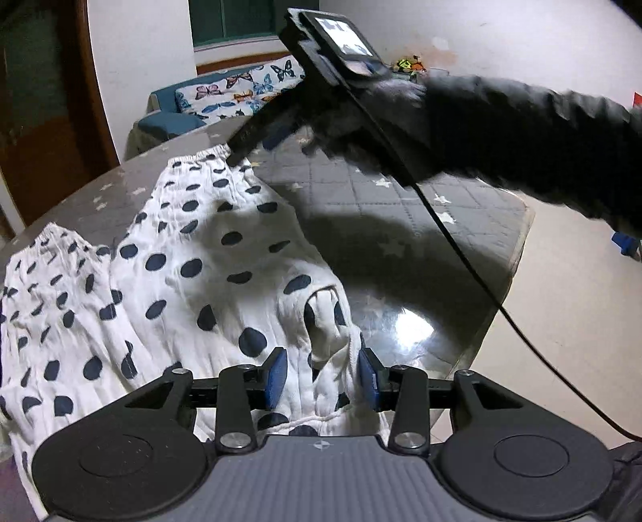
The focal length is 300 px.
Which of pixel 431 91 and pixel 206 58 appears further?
pixel 206 58

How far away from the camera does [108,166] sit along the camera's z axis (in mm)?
1749

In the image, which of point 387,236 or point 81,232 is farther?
point 81,232

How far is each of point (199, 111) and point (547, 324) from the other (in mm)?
2355

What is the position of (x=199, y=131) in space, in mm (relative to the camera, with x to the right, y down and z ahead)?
(-291, -353, 591)

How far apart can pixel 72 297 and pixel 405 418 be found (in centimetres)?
30.7

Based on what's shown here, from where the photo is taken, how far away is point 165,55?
1449 millimetres

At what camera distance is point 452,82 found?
0.600 ft

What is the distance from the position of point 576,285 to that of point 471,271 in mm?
1565

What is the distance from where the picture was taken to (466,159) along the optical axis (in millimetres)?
209

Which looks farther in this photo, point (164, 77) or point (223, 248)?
point (164, 77)

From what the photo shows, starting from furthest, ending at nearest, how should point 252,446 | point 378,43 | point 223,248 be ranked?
point 378,43 → point 223,248 → point 252,446

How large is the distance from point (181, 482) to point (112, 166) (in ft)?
7.783

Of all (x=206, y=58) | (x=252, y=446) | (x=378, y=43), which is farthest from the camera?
(x=378, y=43)

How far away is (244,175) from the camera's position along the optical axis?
385mm

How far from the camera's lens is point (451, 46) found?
6.629 ft

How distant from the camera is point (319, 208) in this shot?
0.318 meters

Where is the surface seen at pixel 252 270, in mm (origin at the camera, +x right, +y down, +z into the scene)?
(-58, -10, 241)

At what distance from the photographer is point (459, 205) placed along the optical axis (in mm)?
322

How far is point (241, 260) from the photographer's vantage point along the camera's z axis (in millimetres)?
254

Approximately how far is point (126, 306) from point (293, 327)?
0.146m

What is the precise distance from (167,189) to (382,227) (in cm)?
30.0

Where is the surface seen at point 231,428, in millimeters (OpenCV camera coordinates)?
(-22, 35, 64)
